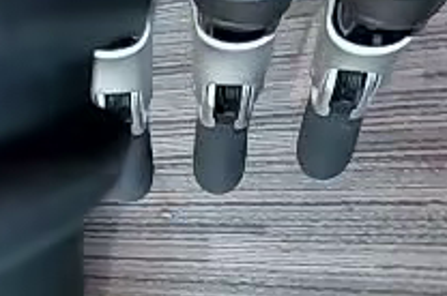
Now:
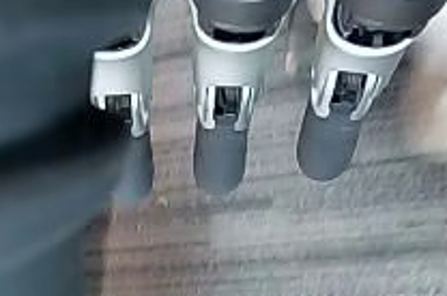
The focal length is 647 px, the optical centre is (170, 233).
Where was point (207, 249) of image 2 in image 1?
[203, 267]
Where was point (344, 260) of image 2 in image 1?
[323, 293]
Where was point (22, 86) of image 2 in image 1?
on the gripper
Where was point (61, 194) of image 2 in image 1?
on the gripper
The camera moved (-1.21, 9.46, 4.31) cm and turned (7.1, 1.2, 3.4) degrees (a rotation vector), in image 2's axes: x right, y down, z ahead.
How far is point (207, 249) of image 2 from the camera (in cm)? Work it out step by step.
Match in image 1: (203, 267)
Lens distortion: small
Corrected for the turn = (203, 267) rotated by (-7.1, -1.2, -3.4) degrees = (194, 347)
Shift in y = 347 − 249 = 98 px
Pixels from centre = 347 − 233 = 114 px
Depth = (focal length × move down − pixels from centre × move ahead) ÷ shift = (647 × 9.46 − 114 × 4.31) ÷ 98 = (6120.62 − 491.34) ÷ 98 = 5629.28 ÷ 98 = 57.4 cm
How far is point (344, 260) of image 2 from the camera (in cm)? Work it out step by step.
Match in image 1: (323, 293)
Lens distortion: small
Corrected for the turn = (323, 293) rotated by (-7.1, -1.2, -3.4) degrees = (317, 366)
Shift in y = 366 − 260 = 106 px
Pixels from centre = 366 − 233 = 133 px
Depth = (focal length × move down − pixels from centre × move ahead) ÷ shift = (647 × 9.46 − 133 × 4.31) ÷ 106 = (6120.62 − 573.23) ÷ 106 = 5547.39 ÷ 106 = 52.3 cm
